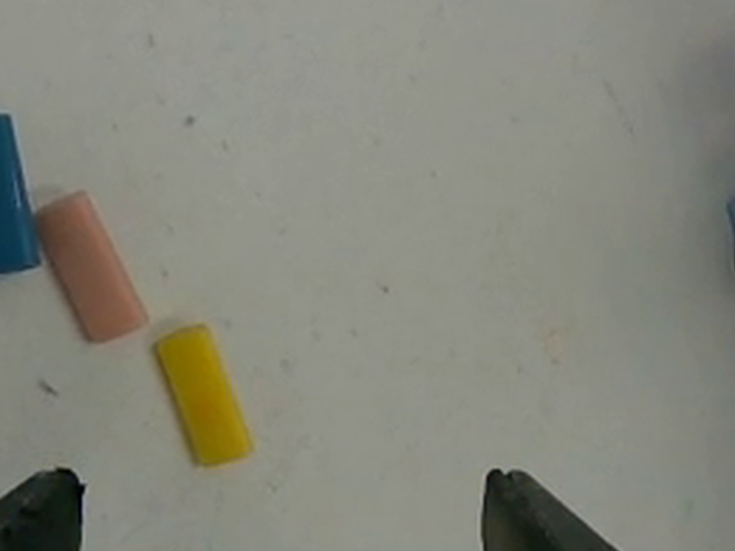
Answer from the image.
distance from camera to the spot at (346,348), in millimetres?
around 287 millimetres
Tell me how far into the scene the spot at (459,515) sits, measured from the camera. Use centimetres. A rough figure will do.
around 31 centimetres
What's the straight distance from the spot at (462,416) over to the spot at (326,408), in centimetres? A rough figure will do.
around 6 centimetres
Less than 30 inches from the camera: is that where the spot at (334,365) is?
yes
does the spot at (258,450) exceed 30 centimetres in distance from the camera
no
